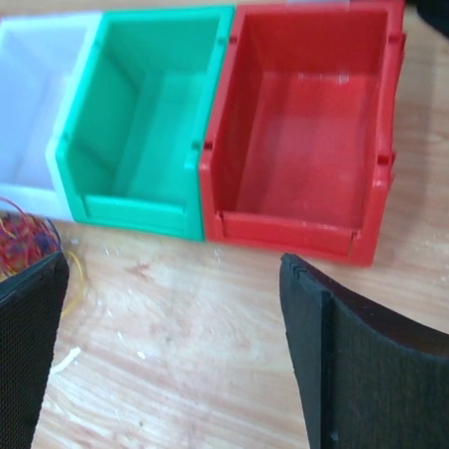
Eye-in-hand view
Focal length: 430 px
Euclidean distance, fingertips → the red plastic bin near [295, 164]?
Approximately 9.1 inches.

Align with the green plastic bin near [129, 146]: left or right?
Confirmed: left.

How much more must the gripper move forward for its fingers to be level with the green plastic bin near [129, 146]?
9.1 inches ahead.

